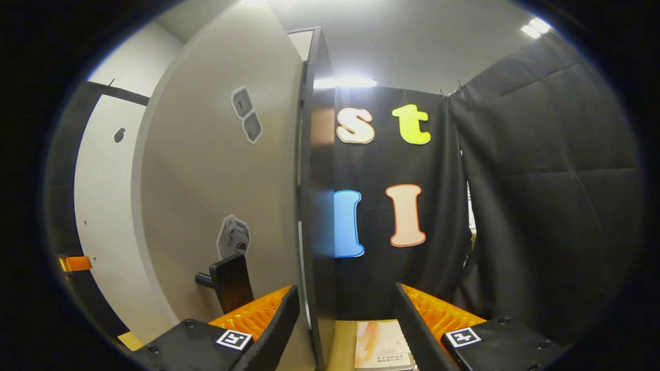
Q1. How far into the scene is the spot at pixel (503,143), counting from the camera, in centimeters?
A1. 50.6

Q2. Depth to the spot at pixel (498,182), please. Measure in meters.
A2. 0.550

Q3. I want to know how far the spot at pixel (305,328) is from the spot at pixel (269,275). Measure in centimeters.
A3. 20.9

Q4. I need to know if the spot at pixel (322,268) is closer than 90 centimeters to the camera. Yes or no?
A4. Yes.

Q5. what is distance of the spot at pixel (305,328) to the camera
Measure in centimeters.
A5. 28.9

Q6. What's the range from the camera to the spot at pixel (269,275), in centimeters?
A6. 20.4

